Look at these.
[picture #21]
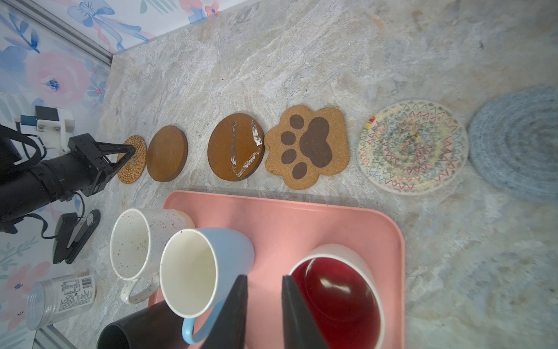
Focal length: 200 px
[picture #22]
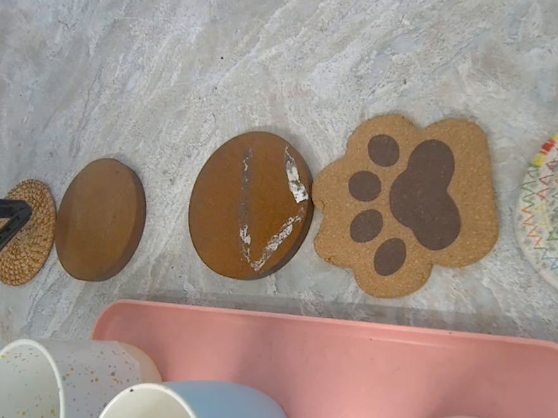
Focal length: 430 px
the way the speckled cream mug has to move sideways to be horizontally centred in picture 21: right.
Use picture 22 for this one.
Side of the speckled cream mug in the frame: left.
